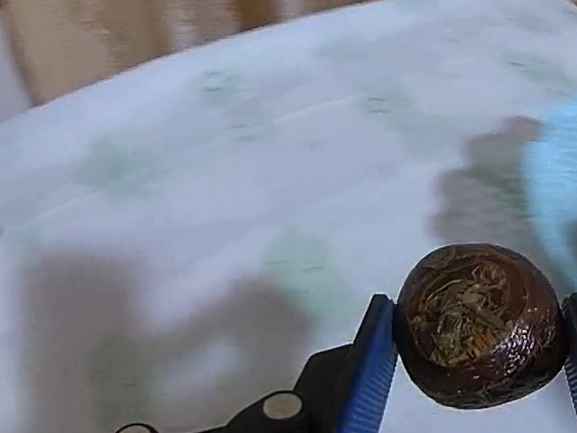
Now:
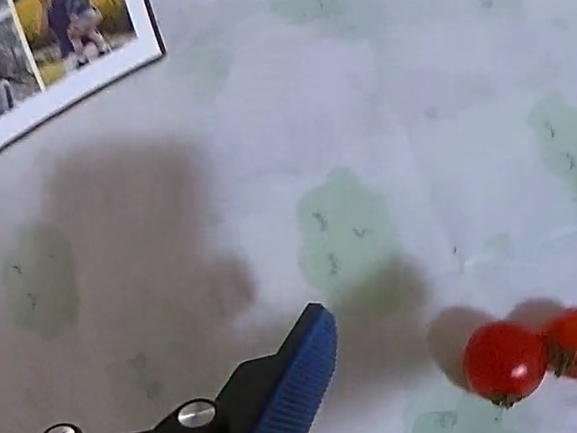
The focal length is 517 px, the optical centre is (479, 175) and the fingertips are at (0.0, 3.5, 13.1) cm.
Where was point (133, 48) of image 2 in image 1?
out of view
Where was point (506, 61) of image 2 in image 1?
[255, 197]
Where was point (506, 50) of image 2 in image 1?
[257, 185]
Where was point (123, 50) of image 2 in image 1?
out of view
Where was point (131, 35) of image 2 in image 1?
out of view
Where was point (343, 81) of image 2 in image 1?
[122, 242]
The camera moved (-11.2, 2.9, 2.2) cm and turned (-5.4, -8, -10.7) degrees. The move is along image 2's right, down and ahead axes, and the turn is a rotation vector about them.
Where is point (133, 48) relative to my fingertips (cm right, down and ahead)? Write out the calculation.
In image 1: out of view, so can't triangulate
Depth ≈ 25.2 cm
Right of the camera ≈ -20.7 cm
Down from the camera ≈ -7.6 cm
Offset = (right, down, depth) - fingertips = (-20.7, -7.6, 25.2) - (0.0, 3.5, 13.1) = (-20.7, -11.1, 12.1) cm
Between the fingers? no
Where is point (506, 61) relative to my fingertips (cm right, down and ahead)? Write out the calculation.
In image 1: (255, 197)
Lens distortion: too large to triangulate
Depth ≈ 29.7 cm
Right of the camera ≈ 1.6 cm
Down from the camera ≈ -6.7 cm
Offset = (right, down, depth) - fingertips = (1.6, -6.7, 29.7) - (0.0, 3.5, 13.1) = (1.6, -10.2, 16.6) cm
Between the fingers? no
